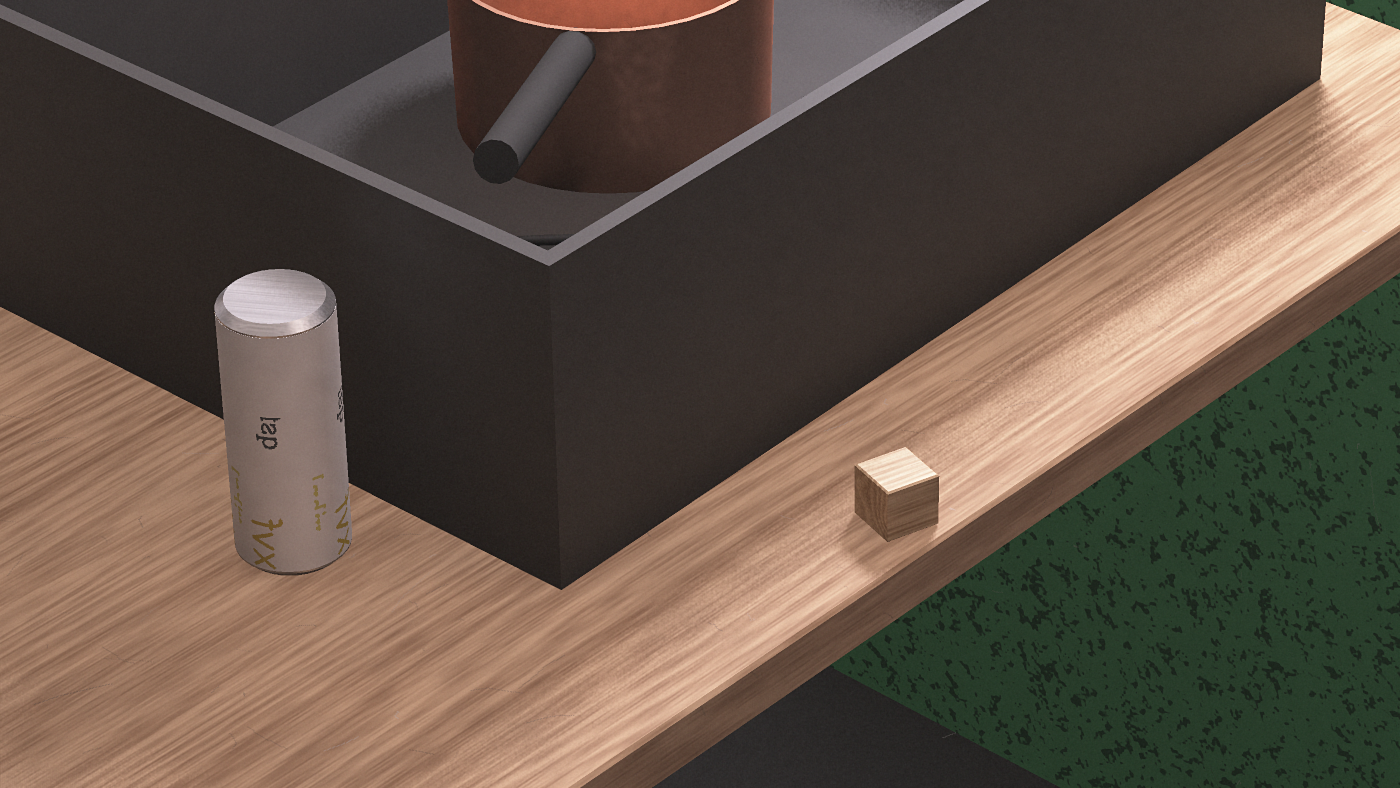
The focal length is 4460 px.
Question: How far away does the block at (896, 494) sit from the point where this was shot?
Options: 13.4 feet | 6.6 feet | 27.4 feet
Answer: 6.6 feet

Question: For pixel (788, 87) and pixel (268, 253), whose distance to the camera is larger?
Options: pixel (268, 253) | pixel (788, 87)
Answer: pixel (788, 87)

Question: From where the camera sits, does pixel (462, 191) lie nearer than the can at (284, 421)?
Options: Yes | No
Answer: No

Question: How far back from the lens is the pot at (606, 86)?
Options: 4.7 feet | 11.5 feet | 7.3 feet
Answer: 7.3 feet

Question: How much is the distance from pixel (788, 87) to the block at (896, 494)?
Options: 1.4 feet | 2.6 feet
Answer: 1.4 feet

